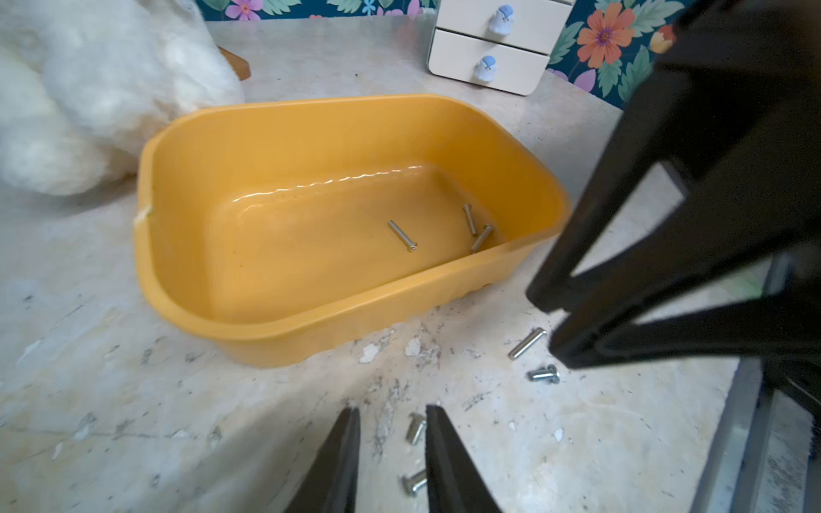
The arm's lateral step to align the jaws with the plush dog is 0.138 metres to the left.
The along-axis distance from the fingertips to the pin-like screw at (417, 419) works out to 0.041 metres.
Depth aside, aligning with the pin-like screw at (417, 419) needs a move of 0.011 metres to the right and 0.059 metres down.
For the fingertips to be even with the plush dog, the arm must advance 0.097 metres.
